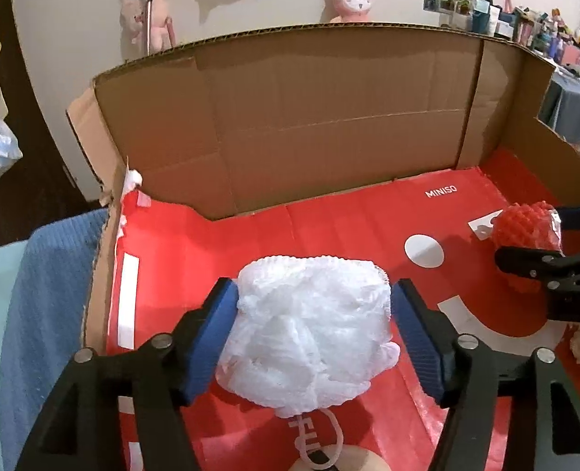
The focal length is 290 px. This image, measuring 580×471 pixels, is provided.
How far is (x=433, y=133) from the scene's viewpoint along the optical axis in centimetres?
21.0

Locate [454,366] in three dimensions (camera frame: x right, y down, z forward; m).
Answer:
(0.045, 0.038, 0.066)

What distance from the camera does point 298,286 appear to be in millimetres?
111

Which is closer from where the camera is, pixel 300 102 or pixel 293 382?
pixel 293 382

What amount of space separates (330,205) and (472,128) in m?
0.152

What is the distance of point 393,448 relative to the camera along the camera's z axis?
11.3 cm

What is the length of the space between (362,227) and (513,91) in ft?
0.666

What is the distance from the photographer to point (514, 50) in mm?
151

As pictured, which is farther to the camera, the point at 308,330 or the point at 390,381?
the point at 390,381

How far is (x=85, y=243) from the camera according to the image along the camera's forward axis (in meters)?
0.223

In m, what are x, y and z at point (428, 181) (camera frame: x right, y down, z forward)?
(0.126, -0.048, 0.239)

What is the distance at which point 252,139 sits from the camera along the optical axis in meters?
0.183

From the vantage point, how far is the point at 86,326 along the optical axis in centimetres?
10.1

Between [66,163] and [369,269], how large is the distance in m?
1.569

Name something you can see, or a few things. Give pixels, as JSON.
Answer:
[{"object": "white mesh bath pouf", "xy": [310, 331]}]

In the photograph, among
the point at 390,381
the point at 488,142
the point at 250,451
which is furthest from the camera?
the point at 488,142

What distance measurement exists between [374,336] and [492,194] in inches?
8.43

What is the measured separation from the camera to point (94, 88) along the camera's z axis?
0.417 feet
